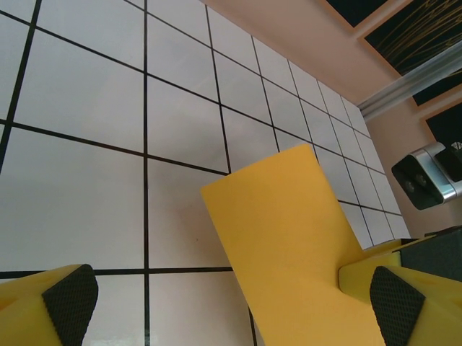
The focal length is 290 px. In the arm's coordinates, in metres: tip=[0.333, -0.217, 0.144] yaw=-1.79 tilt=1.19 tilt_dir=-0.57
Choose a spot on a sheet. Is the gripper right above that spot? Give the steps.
Sheet: pixel (289, 231)
Going straight down, the gripper lands at: (95, 319)
Gap right in the picture ≈ 0.083 m
Gap up in the picture ≈ 0.052 m
Picture right, in the arm's axes = (cos(yaw), sin(yaw)) = (cos(-1.79), sin(-1.79)) = (-0.217, -0.976)
Picture up, in the arm's axes = (-sin(yaw), cos(yaw)) = (0.976, -0.217)
Move = gap right × picture right + gap up × picture up = 0.083 × (-0.217, -0.976) + 0.052 × (0.976, -0.217) = (0.033, -0.092) m
New position = tip + move = (0.333, -0.217) + (0.033, -0.092) = (0.366, -0.309) m
Length of the move = √(0.033² + (-0.092)²) = 0.098 m
Lined up (within 0.02 m)? 0.098 ≥ 0.02, so no
